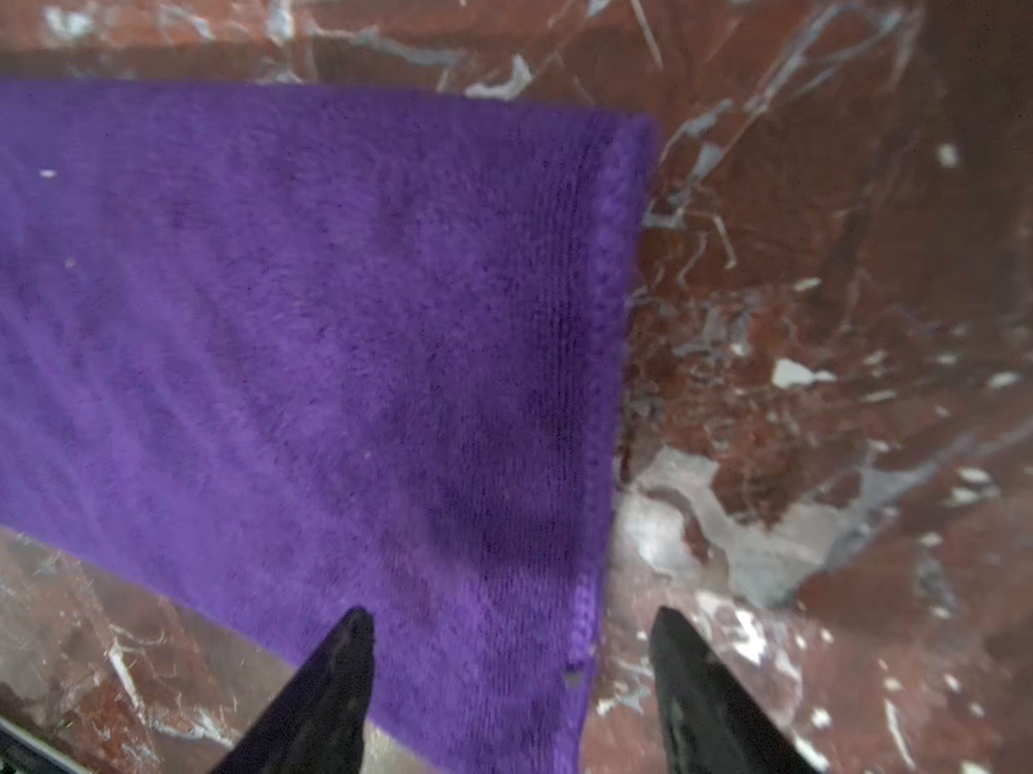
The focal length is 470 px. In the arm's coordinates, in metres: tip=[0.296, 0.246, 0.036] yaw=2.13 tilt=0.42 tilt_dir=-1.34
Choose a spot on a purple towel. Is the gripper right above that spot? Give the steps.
Purple towel: at (245, 323)
Going straight down, the gripper lands at: (523, 584)
Error right in the picture ≈ -0.069 m
Error up in the picture ≈ 0.050 m
Picture right, in the arm's axes = (cos(yaw), sin(yaw)) = (cos(2.13), sin(2.13)) = (-0.531, 0.848)
Picture up, in the arm's axes = (-sin(yaw), cos(yaw)) = (-0.848, -0.531)
Move = error right · picture right + error up · picture up = -0.069 · (-0.531, 0.848) + 0.050 · (-0.848, -0.531) = (-0.006, -0.085) m
Target = tip + move = (0.296, 0.246) + (-0.006, -0.085) = (0.290, 0.161) m
Distance to move = √((-0.006)² + (-0.085)²) = 0.085 m
Lined up (within 0.02 m)? 0.085 ≥ 0.02, so no
